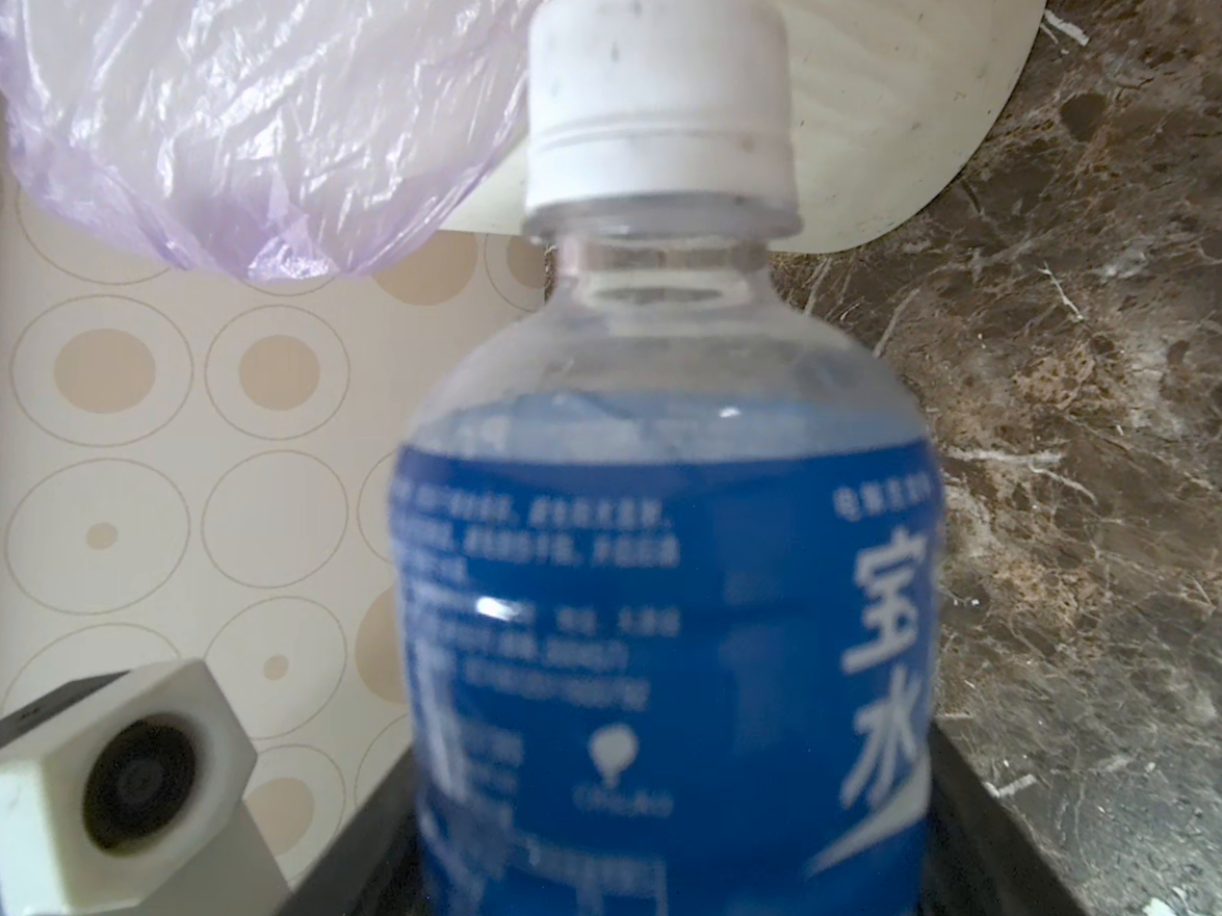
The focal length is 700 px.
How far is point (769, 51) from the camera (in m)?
0.076
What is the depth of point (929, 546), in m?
0.068
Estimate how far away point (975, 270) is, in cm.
29.4
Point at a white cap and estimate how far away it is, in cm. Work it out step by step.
Position in the image: (659, 56)
Edge pixels: (530, 93), (790, 96)
Apparent size = sqrt((790 - 530)^2 + (96 - 93)^2) = 260 px
Physical size: about 2.8 cm
Distance from the camera = focal length * physical size / apparent size = 700 * 2.8 / 260 = 7.5 cm
